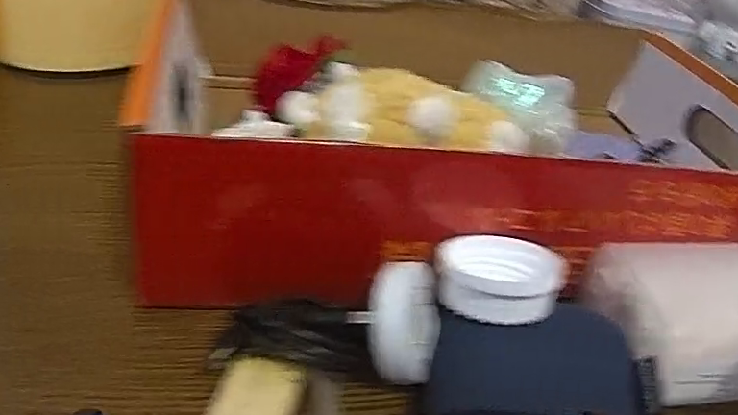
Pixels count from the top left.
Input: right or left: where does the small yellow block at x=255, y=409 have to go to get to the red cardboard box at x=445, y=222?
Output: right
Input: Pretend the robot grabs the frosted plastic box at x=704, y=318 and brings it to the red cardboard box at x=445, y=222. Does the gripper carry it left or right in the frame?
Output: left
Input: If the robot picked up the small yellow block at x=255, y=409, which horizontal direction would it need to carry it to reach the round white lid?
Output: right
Input: To reach the white jar, does the small yellow block at x=255, y=409 need to go left or right, judging by the image?
Output: right
Input: Up or down in the image: which way must the red cardboard box at x=445, y=222 move to reach the round white lid?
Output: down
